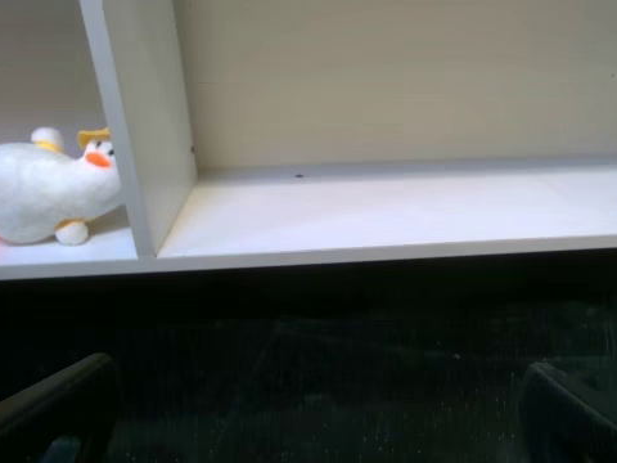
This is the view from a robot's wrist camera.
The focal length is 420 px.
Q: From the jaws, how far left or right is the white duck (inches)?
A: left: 8.1
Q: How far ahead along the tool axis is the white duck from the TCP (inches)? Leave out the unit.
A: 8.0
